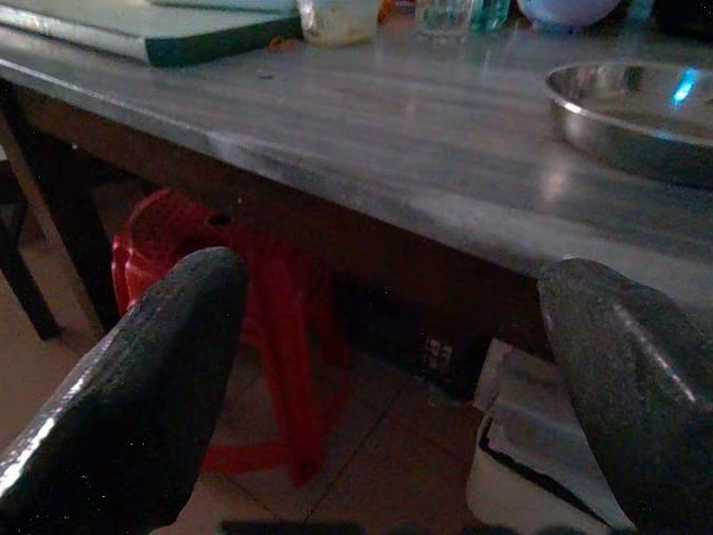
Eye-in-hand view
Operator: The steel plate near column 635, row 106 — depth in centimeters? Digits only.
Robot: 28.4
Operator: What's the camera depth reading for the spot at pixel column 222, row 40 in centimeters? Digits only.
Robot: 40.9
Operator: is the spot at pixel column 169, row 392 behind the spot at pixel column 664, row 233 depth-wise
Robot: No.
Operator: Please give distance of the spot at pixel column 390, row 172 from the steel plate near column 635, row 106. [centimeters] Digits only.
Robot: 18.2
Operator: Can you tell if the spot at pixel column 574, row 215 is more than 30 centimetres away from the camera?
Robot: No.
